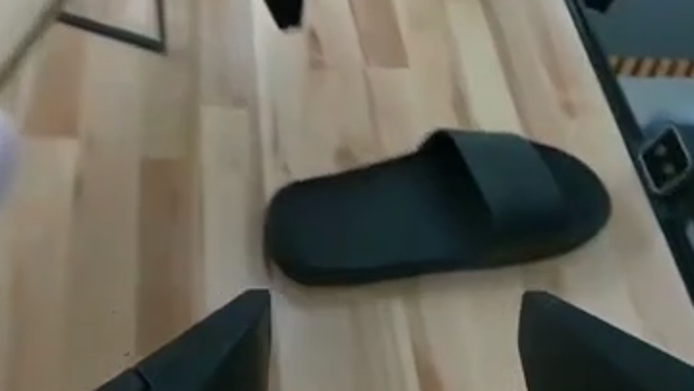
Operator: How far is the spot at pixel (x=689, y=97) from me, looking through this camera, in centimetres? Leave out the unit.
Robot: 196.4
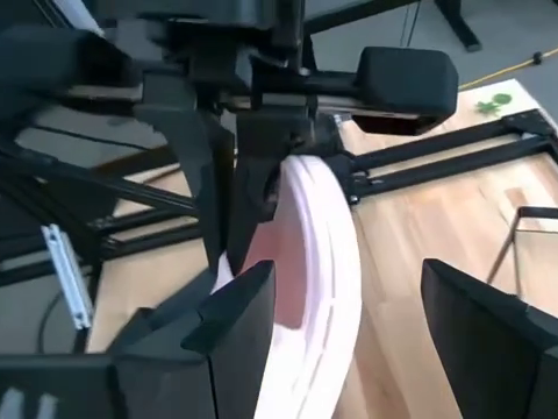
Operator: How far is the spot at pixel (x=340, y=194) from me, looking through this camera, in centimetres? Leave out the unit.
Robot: 15.5
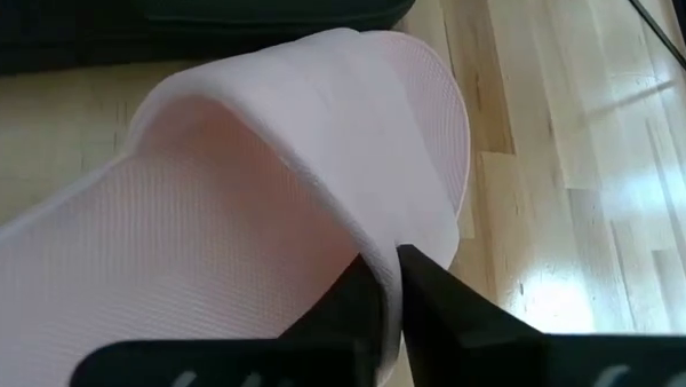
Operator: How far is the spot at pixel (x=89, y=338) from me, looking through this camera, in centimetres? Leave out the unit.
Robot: 11.7
